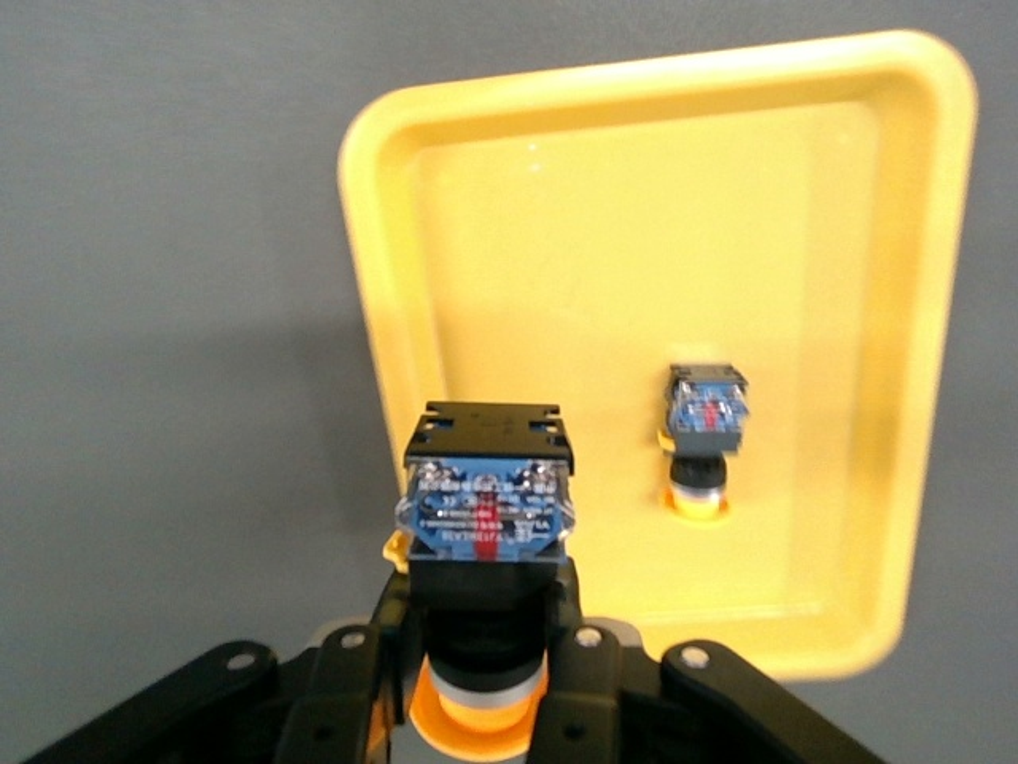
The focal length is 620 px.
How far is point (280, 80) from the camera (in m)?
0.28
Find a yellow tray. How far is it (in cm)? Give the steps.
Pixel: (570, 231)
Edge pixels: (383, 408), (941, 344)
Size in the image = √((941 − 383)² + (408 − 344)²) = 562 px
Actual size ≈ 26.7 cm
Distance = focal length × actual size ÷ size in the image = 620 × 26.7 ÷ 562 = 29.5 cm
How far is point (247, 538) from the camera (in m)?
0.38
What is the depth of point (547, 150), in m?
0.28
